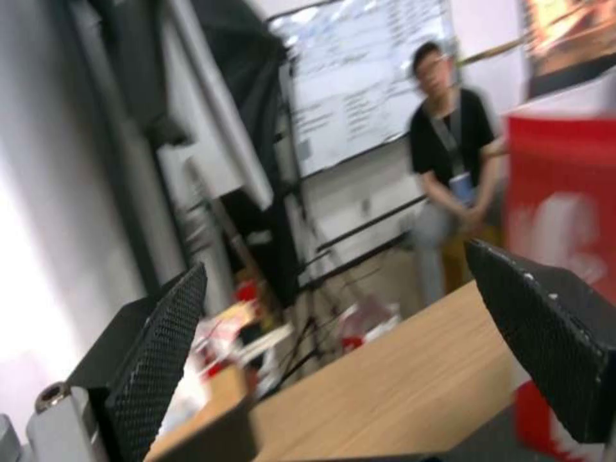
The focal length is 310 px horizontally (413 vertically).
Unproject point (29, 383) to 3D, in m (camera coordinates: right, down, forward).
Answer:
(-0.364, 0.147, 0.406)

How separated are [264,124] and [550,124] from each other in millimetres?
936

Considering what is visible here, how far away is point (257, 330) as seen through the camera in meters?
1.032

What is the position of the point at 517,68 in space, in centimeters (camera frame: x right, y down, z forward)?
(184.1, -108.5, 271.0)

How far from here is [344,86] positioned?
237.6cm

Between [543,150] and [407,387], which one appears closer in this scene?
[543,150]

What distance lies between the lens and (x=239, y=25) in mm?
1004

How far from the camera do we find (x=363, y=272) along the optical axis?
2733mm

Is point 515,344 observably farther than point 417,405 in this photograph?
No

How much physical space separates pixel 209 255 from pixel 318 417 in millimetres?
1180

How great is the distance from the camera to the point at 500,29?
2720 mm

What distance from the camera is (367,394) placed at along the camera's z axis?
1.640 feet

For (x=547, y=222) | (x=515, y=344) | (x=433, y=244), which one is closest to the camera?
(x=515, y=344)

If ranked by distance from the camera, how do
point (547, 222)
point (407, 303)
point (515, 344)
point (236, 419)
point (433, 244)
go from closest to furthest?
point (515, 344)
point (547, 222)
point (236, 419)
point (433, 244)
point (407, 303)

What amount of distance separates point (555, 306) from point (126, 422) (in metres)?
0.107

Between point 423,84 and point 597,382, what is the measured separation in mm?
1766

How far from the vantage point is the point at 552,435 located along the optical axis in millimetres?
306

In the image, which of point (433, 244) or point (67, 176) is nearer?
point (67, 176)

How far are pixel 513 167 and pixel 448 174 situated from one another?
5.300ft

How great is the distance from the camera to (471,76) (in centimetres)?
263.1

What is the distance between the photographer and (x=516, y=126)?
0.268 meters

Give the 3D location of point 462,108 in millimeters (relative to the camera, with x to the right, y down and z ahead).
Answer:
(841, -507, 1685)

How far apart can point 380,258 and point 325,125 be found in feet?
3.499
